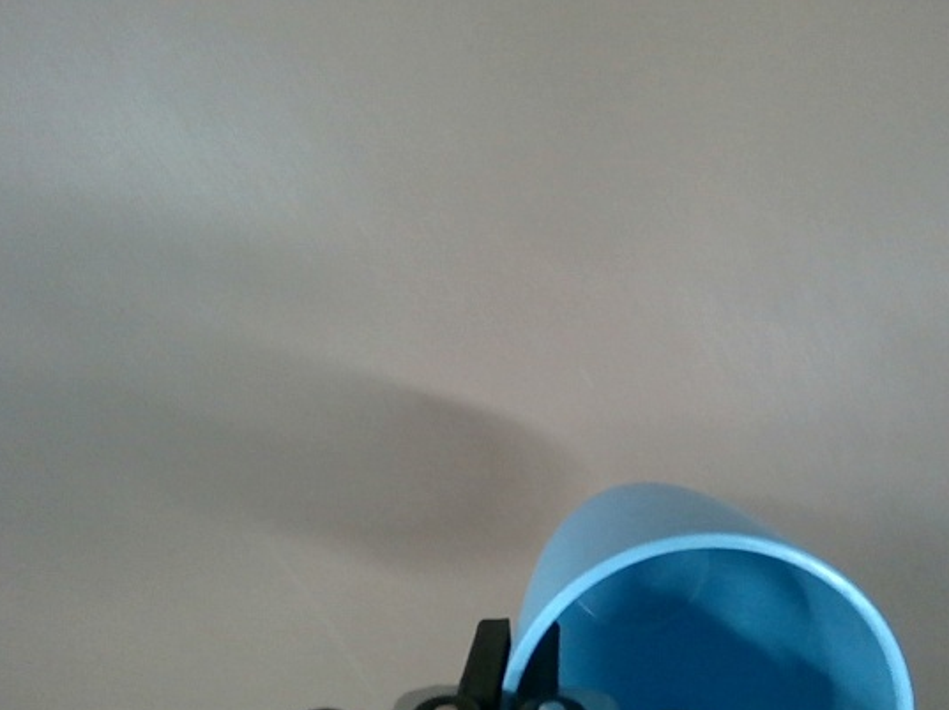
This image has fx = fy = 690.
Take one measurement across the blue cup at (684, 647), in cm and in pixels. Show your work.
Actual span ≈ 7.7 cm
Edge pixels: (519, 639), (901, 659)
Span in pixels = √((901 − 519)² + (659 − 639)²) = 383 px
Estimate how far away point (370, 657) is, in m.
0.309
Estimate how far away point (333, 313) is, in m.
0.282
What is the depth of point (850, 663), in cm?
15.7
